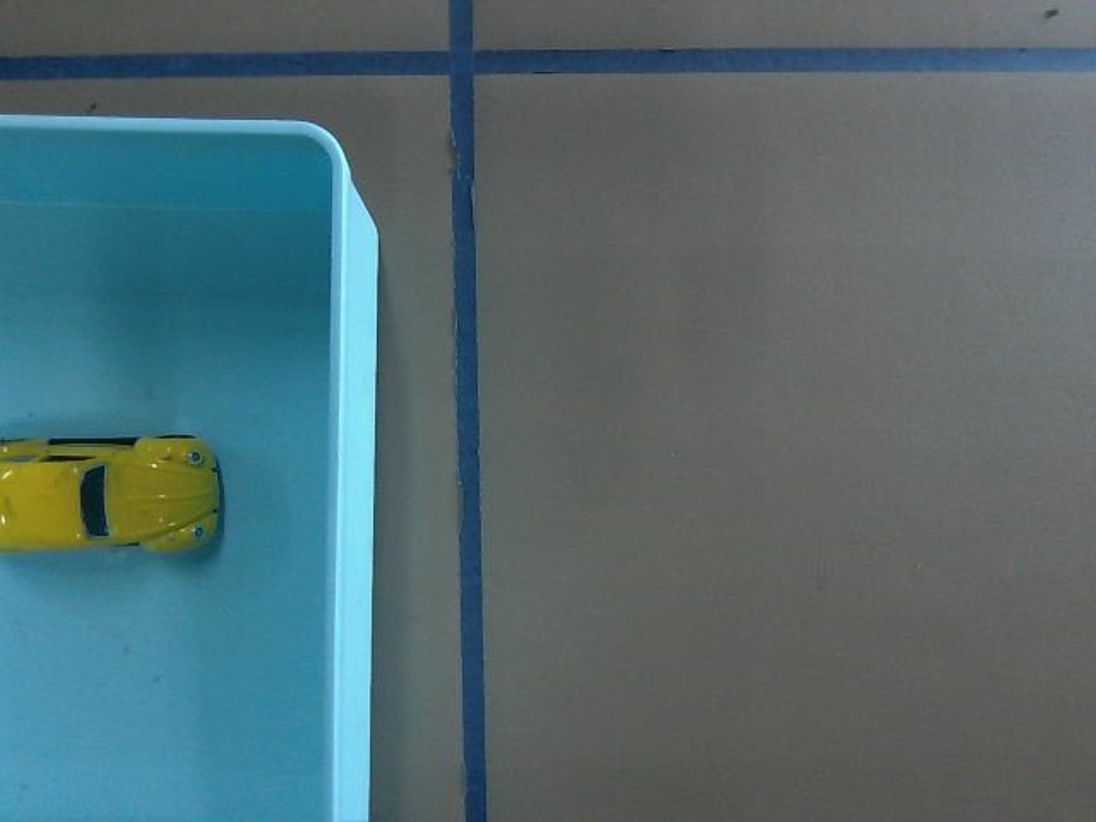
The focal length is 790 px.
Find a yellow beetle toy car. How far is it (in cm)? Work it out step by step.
Location: (107, 495)
Edge pixels: (110, 440), (110, 547)
Size in the image = 547 - 440 = 107 px
Actual size ≈ 4.5 cm
Distance = focal length * actual size / size in the image = 790 * 4.5 / 107 = 33.2 cm
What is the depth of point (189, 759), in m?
0.361
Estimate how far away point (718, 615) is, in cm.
36.7
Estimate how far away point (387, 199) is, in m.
0.353
